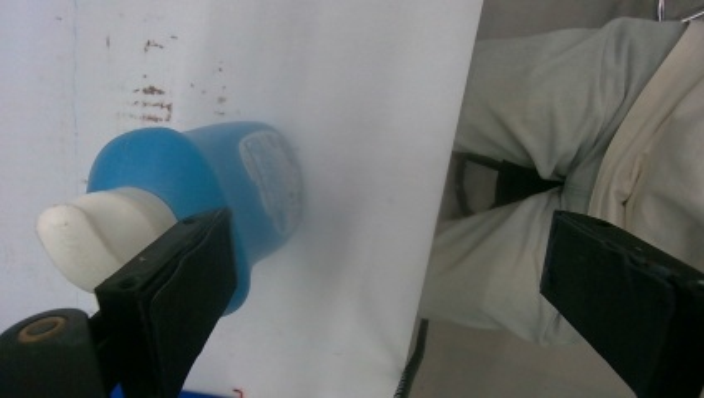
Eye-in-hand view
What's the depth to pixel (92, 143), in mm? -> roughly 289 mm
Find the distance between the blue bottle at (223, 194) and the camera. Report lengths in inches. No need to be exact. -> roughly 5 in
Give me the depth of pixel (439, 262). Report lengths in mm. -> roughly 455 mm
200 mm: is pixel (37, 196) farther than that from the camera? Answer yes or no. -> yes
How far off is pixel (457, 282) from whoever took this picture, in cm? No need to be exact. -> roughly 45 cm
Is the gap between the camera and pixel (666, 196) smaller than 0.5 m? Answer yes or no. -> yes
